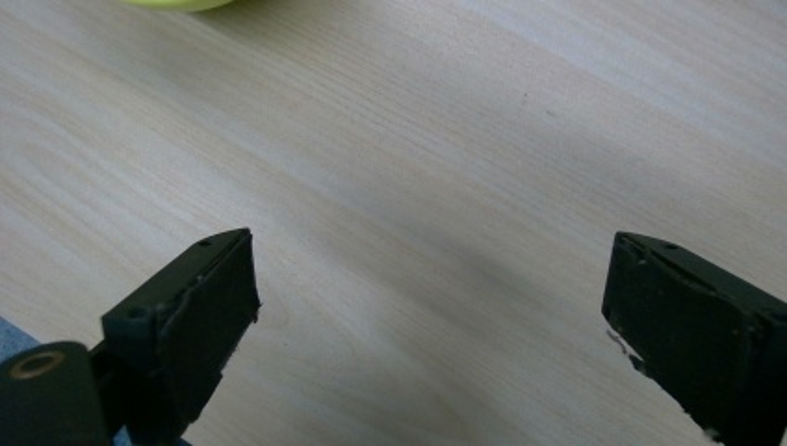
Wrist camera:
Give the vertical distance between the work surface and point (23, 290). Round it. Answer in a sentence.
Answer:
It's 0 cm up.
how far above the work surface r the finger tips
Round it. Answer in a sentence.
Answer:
The tips are 3 cm up.
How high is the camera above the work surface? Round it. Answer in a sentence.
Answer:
The camera is at 14 cm.
